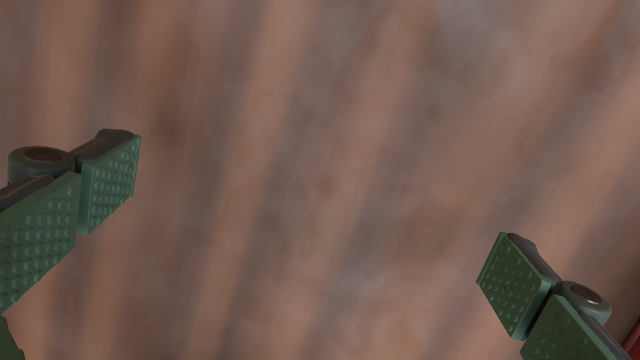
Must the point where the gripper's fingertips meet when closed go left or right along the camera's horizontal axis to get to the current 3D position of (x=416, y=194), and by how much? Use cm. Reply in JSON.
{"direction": "right", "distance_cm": 4.4}

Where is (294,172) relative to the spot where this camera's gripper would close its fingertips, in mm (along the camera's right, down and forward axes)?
(-11, -16, 29)

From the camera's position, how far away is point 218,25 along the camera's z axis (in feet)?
0.58

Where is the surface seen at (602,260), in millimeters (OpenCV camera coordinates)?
(134, 38, 210)

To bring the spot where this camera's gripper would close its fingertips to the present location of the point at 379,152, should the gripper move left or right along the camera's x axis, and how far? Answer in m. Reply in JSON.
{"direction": "right", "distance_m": 0.026}

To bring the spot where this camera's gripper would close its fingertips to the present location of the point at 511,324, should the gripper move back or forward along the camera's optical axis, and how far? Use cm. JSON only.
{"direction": "back", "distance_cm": 2.0}

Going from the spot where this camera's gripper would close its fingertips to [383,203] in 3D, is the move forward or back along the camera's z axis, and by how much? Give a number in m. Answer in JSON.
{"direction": "forward", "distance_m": 0.033}

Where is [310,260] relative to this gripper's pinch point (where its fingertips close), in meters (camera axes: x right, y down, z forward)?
(-0.004, 0.027, 0.046)

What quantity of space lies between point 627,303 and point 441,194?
112 mm

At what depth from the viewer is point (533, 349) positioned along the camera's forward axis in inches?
5.36

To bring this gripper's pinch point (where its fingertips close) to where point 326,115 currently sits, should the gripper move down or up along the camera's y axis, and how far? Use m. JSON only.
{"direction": "up", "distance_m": 0.040}

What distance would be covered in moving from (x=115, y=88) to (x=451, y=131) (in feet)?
0.47

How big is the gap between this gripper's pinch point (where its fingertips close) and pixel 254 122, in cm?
5.1

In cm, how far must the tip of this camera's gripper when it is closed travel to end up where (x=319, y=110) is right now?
4.6

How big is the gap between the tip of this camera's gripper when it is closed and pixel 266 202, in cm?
4.3

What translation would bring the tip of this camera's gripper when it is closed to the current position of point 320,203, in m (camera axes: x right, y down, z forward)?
(0.001, -0.002, 0.034)

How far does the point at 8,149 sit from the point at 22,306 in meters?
0.09

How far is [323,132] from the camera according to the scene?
0.19m

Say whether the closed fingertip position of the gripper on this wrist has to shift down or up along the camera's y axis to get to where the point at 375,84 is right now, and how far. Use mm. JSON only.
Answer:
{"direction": "up", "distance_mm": 52}

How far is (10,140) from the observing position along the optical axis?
19.8cm
